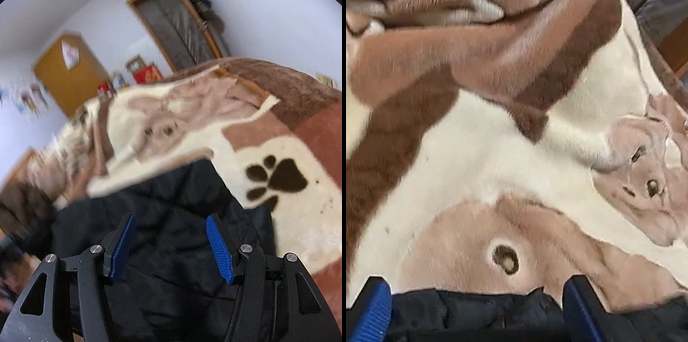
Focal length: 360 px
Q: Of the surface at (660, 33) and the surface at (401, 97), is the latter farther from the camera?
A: nope
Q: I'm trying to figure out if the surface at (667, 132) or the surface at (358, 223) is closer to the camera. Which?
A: surface at (358, 223)
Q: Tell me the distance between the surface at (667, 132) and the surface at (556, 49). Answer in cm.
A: 29.9
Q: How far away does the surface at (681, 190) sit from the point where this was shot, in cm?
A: 69.4
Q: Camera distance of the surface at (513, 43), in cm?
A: 51.9
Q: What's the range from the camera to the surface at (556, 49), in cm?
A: 52.1
